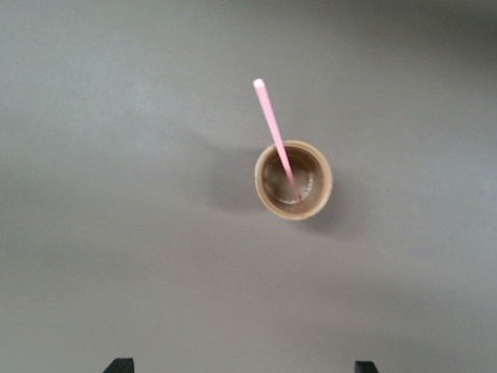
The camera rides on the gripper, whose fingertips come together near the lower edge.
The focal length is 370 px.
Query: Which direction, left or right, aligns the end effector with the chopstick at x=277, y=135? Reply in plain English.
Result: The answer is right.
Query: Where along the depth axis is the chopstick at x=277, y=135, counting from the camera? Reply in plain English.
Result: That's 35.8 cm.
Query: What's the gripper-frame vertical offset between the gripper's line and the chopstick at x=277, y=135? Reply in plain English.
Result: Jog 13.0 cm up.
